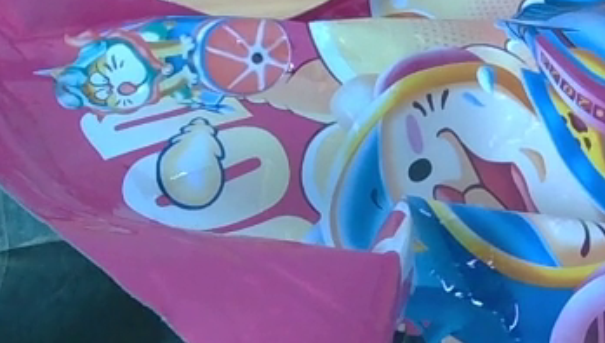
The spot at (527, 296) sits 6.2 in from the camera.
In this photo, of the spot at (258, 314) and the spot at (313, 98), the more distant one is the spot at (313, 98).
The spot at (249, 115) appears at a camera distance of 6.5 in.
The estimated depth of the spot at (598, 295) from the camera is 6.3 in.
